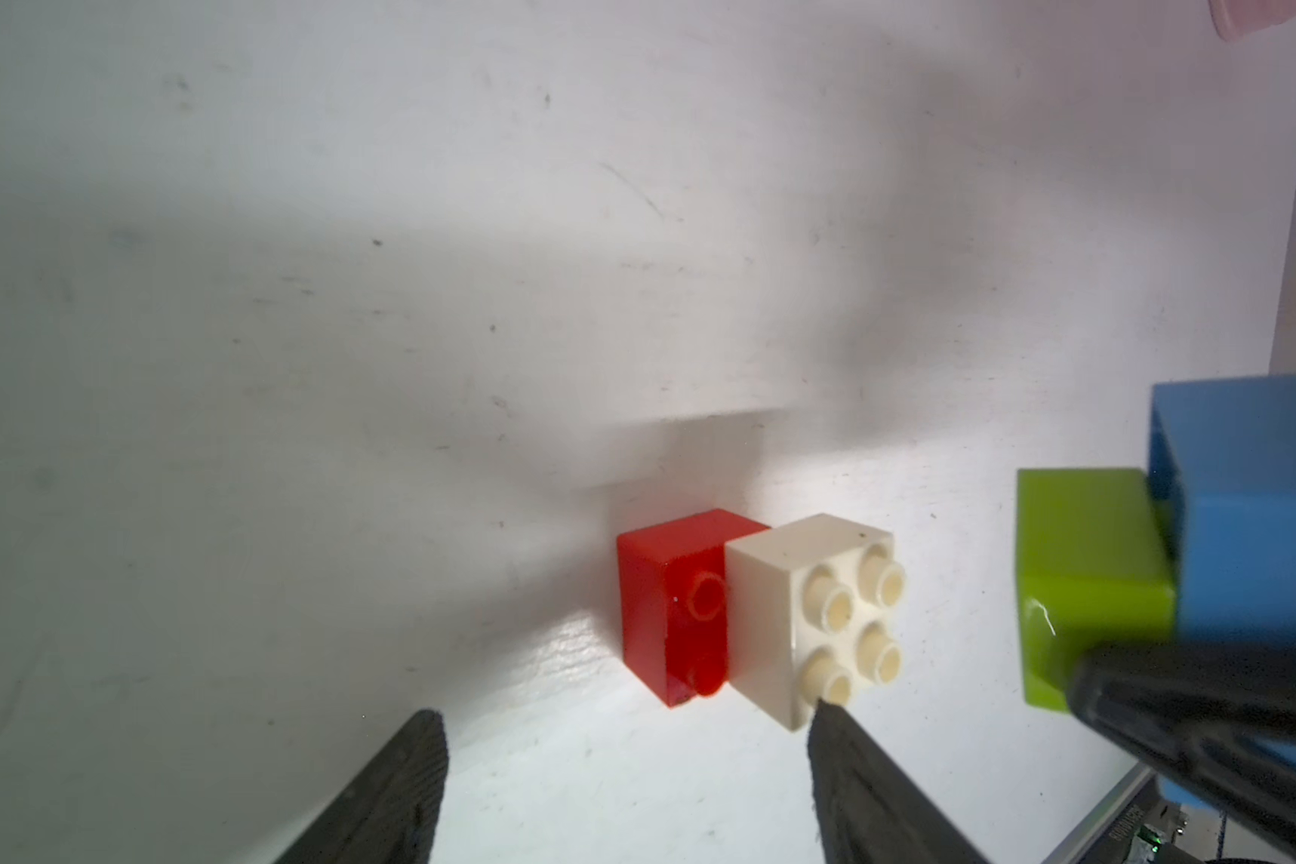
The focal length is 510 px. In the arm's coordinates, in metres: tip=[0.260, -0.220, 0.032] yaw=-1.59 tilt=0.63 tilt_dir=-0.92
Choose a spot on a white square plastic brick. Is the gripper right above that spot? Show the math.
White square plastic brick: at (813, 576)
Spot straight below the gripper: (581, 673)
Offset right in the picture ≈ 0.030 m
Offset up in the picture ≈ 0.028 m
Picture right, in the arm's axes = (cos(yaw), sin(yaw)) = (cos(-1.59), sin(-1.59)) = (-0.019, -1.000)
Picture up, in the arm's axes = (-sin(yaw), cos(yaw)) = (1.000, -0.019)
Move = offset right · picture right + offset up · picture up = 0.030 · (-0.019, -1.000) + 0.028 · (1.000, -0.019) = (0.027, -0.031) m
New position = tip + move = (0.260, -0.220) + (0.027, -0.031) = (0.287, -0.251) m
Distance to move = √(0.027² + (-0.031)²) = 0.041 m
Lined up (within 0.02 m)? 0.041 ≥ 0.02, so no
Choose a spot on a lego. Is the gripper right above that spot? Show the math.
Lego: at (1094, 573)
Spot straight below the gripper: (581, 673)
Offset right in the picture ≈ 0.060 m
Offset up in the picture ≈ 0.032 m
Picture right, in the arm's axes = (cos(yaw), sin(yaw)) = (cos(-1.59), sin(-1.59)) = (-0.019, -1.000)
Picture up, in the arm's axes = (-sin(yaw), cos(yaw)) = (1.000, -0.019)
Move = offset right · picture right + offset up · picture up = 0.060 · (-0.019, -1.000) + 0.032 · (1.000, -0.019) = (0.031, -0.061) m
New position = tip + move = (0.260, -0.220) + (0.031, -0.061) = (0.291, -0.281) m
Distance to move = √(0.031² + (-0.061)²) = 0.068 m
Lined up (within 0.02 m)? 0.068 ≥ 0.02, so no
